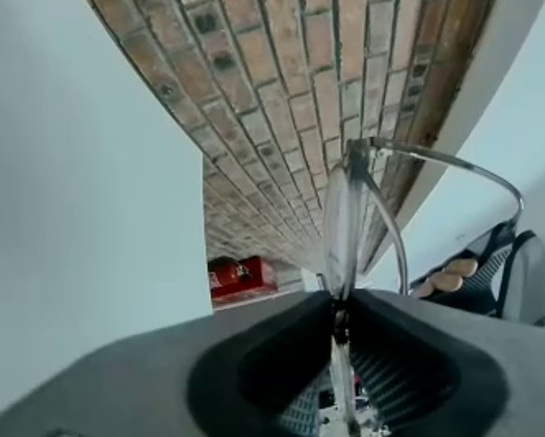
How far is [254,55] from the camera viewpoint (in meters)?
0.39

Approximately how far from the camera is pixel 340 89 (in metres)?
0.49

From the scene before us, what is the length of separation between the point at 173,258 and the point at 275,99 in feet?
1.21

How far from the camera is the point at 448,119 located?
1.887 ft

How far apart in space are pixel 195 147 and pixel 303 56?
1.069 ft

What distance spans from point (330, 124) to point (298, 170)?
218mm

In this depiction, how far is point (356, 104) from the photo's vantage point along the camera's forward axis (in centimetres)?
54.6

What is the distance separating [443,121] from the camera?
24.06 inches

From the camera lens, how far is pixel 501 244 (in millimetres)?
131

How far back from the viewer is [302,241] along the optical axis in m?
1.57

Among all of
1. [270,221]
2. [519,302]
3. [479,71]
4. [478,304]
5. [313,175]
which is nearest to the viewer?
[519,302]

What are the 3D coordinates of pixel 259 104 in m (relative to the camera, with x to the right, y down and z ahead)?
(-0.037, -0.241, 0.507)

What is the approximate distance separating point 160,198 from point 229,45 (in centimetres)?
28.4

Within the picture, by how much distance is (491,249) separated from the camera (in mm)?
137

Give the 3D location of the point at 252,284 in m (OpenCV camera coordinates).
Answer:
(-0.125, 0.397, 1.546)

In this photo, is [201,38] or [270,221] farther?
[270,221]

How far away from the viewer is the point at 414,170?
3.101ft

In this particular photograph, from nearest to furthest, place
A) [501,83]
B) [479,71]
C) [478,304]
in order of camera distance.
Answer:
[478,304]
[501,83]
[479,71]

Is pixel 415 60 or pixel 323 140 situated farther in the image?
pixel 323 140

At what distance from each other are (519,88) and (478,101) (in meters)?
0.10

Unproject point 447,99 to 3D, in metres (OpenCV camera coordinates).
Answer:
(0.498, -0.343, 0.548)

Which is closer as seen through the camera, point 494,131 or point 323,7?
point 323,7

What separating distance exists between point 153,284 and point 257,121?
39.1cm
